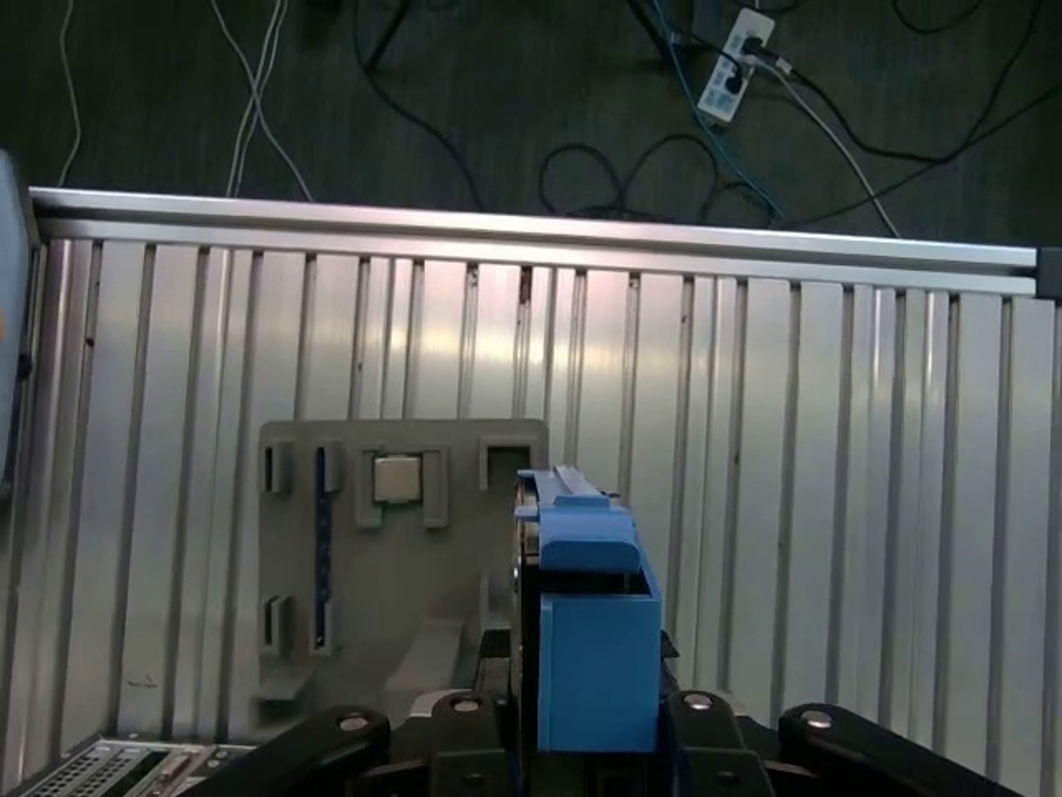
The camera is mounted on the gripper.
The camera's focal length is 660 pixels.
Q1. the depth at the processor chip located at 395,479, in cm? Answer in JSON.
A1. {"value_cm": 46.2}

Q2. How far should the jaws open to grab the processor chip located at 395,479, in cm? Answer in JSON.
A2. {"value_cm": 3.2}

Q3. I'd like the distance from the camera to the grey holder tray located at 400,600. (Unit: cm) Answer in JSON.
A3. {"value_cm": 46.8}

